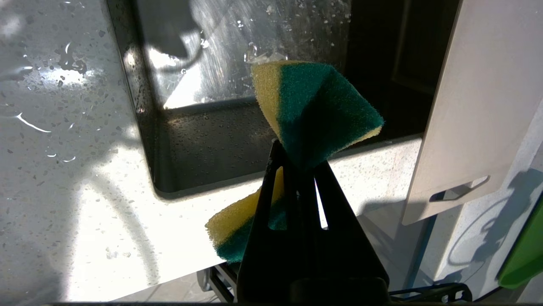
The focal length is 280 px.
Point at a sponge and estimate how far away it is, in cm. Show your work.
Location: (315, 106)
Endpoints: (294, 61), (341, 150)
Span in pixels = √((341 - 294)² + (150 - 61)²) = 101 px
True span ≈ 3.9 cm
Distance from the camera = focal length × true span / span in pixels = 280 × 3.9 / 101 = 10.8 cm
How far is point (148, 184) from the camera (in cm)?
24.2
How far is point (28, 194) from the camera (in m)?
0.21
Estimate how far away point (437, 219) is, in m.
0.56
